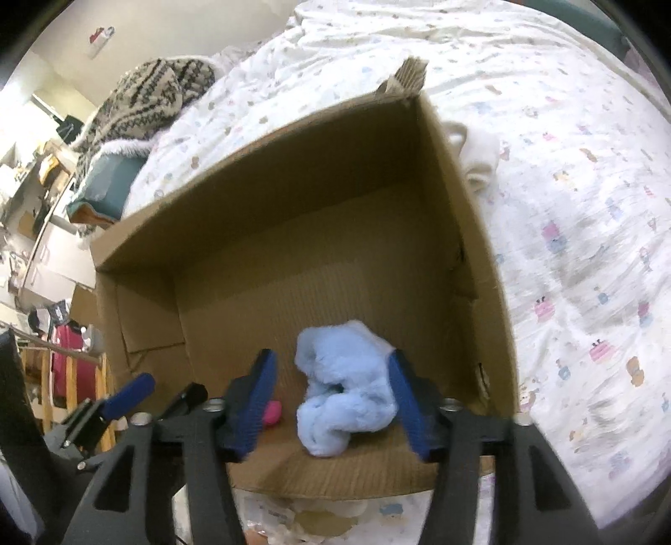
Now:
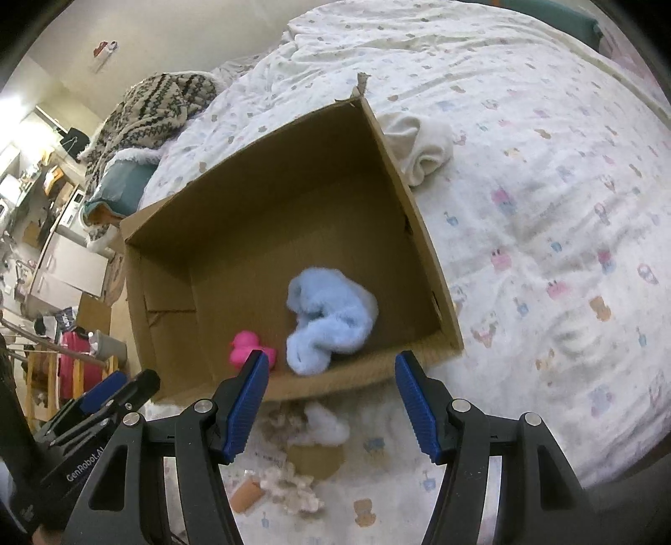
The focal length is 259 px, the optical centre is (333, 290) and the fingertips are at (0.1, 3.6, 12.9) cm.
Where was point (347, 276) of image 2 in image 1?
[373, 330]
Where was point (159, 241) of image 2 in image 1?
[139, 261]
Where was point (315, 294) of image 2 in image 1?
[334, 363]
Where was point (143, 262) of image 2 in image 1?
[120, 291]
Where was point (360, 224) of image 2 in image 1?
[390, 258]
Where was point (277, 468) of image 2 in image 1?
[286, 528]
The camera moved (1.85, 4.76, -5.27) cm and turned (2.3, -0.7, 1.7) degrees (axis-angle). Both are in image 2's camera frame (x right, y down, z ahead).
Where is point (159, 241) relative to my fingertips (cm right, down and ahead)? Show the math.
Match in image 1: (139, 261)
Lens distortion: too large to triangulate
Depth by eye ≈ 24.7 cm
Right of the camera ≈ -20.2 cm
Down from the camera ≈ -5.7 cm
Offset = (right, down, depth) - fingertips = (-20.2, -5.7, 24.7) - (0.1, 3.6, 12.9) = (-20.3, -9.3, 11.8) cm
Is that point where the fingertips would close? no
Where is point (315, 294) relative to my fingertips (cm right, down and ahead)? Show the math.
Match in image 1: (334, 363)
Lens distortion: small
With the camera's turn undone = (334, 363) rotated by (-2.3, 0.7, -1.7) degrees = (340, 374)
Shift in y = 374 - 294 = 80 px
Pixels from centre = 374 - 290 = 84 px
Depth = (focal length * move down - pixels from centre * move ahead) / shift = (259 * 4.76 - 84 * (-5.27)) / 80 = (1232.84 - (-442.68)) / 80 = 1675.52 / 80 = 20.9 cm
Right of the camera = (x - centre x) * depth / focal length = (315 - 333) * 20.9 / 259 = -1.5 cm
Down from the camera = (y - centre y) * depth / focal length = (294 - 290) * 20.9 / 259 = 0.3 cm
Offset = (right, down, depth) - fingertips = (-1.5, 0.3, 20.9) - (0.1, 3.6, 12.9) = (-1.6, -3.3, 8.0) cm
Is that point where the fingertips would close? no
